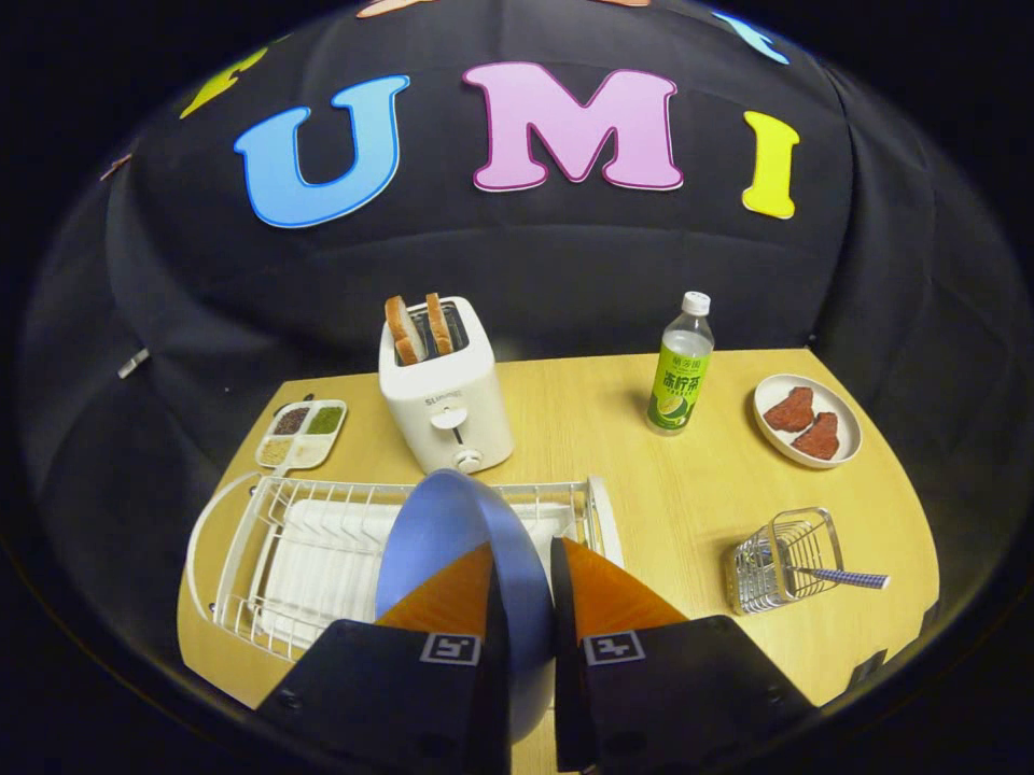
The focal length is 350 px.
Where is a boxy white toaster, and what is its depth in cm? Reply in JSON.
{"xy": [443, 391], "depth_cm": 31.2}
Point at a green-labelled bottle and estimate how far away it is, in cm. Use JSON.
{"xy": [686, 337], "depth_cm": 34.9}
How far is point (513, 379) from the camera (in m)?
0.57
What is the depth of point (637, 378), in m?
0.55
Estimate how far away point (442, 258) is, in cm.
49.3
